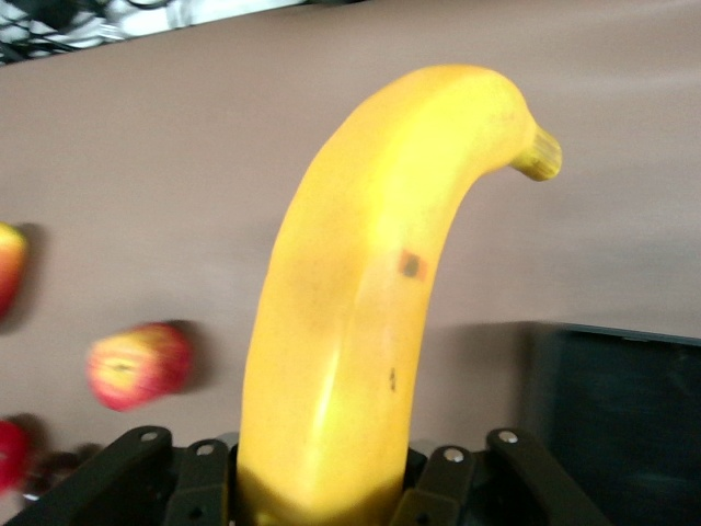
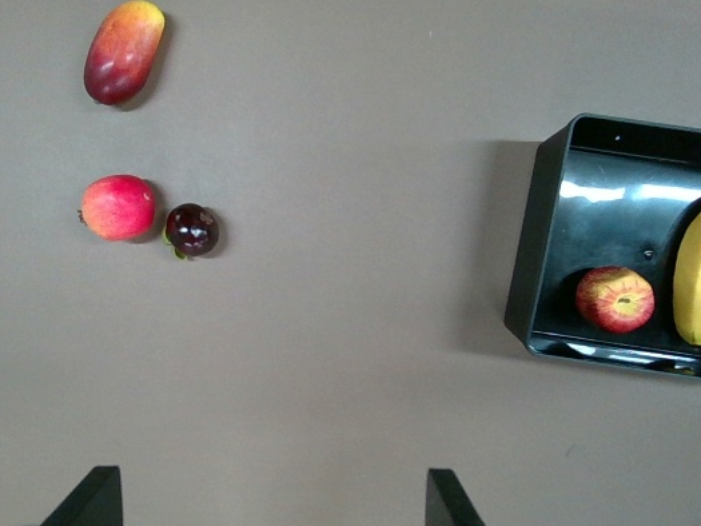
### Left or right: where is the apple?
right

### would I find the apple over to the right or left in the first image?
left

